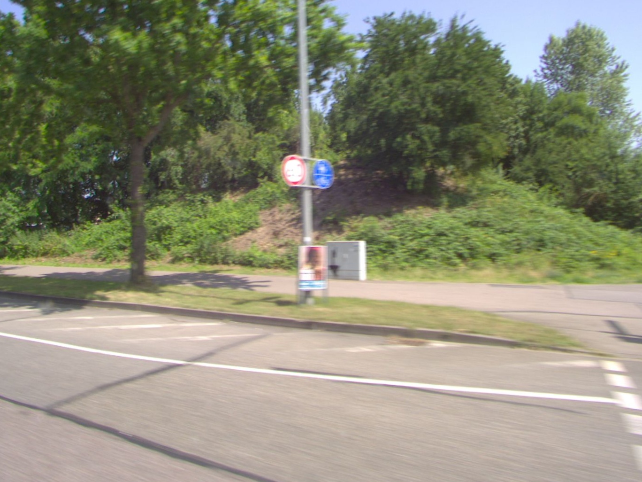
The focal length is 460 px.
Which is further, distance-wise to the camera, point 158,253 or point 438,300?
point 158,253

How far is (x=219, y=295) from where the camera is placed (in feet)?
37.0

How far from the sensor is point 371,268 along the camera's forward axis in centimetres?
1638

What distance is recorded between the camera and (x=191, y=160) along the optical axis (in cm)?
2396

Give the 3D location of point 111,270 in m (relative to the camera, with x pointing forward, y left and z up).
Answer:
(17.54, 8.28, -1.13)

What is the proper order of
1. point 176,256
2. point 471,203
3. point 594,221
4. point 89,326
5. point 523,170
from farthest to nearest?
point 523,170 > point 594,221 > point 471,203 > point 176,256 > point 89,326

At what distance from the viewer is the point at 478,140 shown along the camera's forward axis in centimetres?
2037

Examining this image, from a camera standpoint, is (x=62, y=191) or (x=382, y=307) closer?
(x=382, y=307)

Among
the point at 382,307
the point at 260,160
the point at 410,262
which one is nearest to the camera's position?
the point at 382,307

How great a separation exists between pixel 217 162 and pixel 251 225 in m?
4.21

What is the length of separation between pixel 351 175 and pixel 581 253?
35.0 ft

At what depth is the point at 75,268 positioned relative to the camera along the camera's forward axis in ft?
61.3

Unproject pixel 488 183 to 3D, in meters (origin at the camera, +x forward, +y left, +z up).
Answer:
(21.98, -7.62, 2.52)

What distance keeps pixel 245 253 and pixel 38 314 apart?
9.53 metres

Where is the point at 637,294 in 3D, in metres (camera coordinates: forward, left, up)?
(11.29, -7.17, -1.18)

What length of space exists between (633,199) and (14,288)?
27196 millimetres

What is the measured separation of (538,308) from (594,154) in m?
21.3

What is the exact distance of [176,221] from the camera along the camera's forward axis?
2154cm

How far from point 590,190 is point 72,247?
2717 centimetres

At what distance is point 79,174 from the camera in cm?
2567

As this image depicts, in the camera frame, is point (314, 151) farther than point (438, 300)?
Yes

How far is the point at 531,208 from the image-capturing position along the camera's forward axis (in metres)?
21.6

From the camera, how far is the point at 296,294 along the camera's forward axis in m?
11.4
